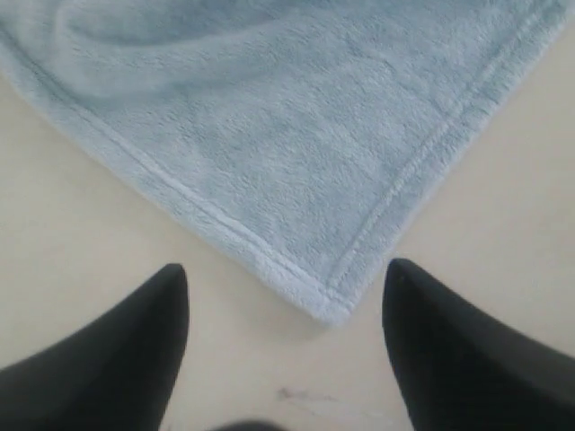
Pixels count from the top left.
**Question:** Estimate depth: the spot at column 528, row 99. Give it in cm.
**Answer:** 26.5 centimetres

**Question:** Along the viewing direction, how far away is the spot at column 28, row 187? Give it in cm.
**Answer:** 29.4 centimetres

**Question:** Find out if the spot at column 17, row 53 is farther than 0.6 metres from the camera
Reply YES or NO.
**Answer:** NO

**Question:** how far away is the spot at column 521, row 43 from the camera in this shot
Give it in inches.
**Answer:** 10.4 inches

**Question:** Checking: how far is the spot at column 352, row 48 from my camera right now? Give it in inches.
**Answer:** 10.9 inches

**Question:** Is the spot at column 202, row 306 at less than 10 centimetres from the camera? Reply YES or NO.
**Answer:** NO

